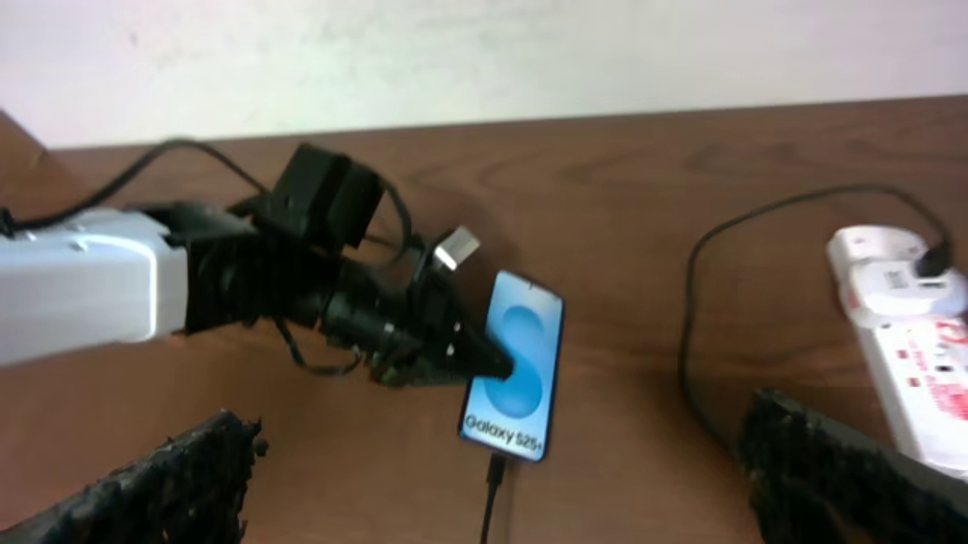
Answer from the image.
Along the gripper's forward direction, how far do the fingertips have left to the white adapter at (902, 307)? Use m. 0.247 m
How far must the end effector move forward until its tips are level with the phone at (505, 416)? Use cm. 23.6 cm
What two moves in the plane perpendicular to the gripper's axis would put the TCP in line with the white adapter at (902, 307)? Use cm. 31.2 cm right and 10.4 cm down
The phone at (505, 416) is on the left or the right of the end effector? right
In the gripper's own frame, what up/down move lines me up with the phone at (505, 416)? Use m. 0.198 m down
